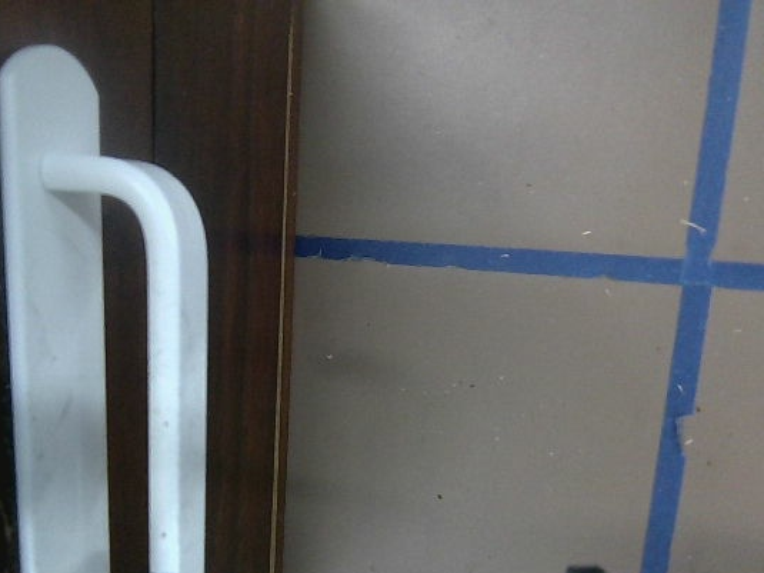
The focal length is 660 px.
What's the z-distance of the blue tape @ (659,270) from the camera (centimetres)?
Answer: 24.7 centimeters.
